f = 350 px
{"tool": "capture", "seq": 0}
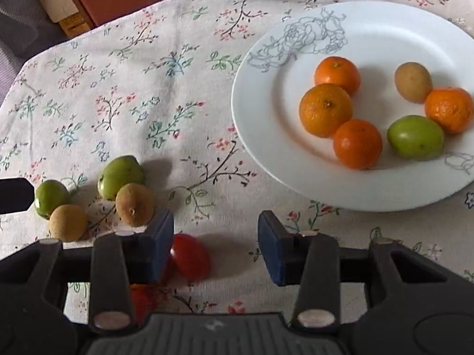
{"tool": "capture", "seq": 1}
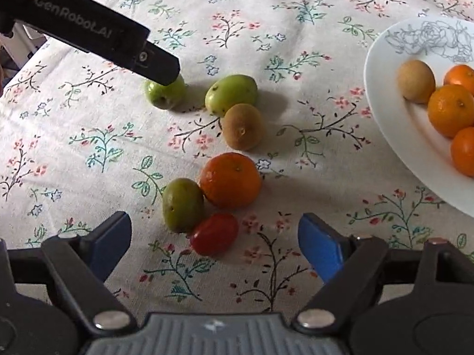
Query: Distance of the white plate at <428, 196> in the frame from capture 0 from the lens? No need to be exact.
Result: about 164 mm
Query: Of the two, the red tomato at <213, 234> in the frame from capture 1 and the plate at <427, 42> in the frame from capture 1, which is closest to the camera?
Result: the red tomato
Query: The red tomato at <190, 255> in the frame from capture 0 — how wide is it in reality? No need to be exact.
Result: about 20 mm
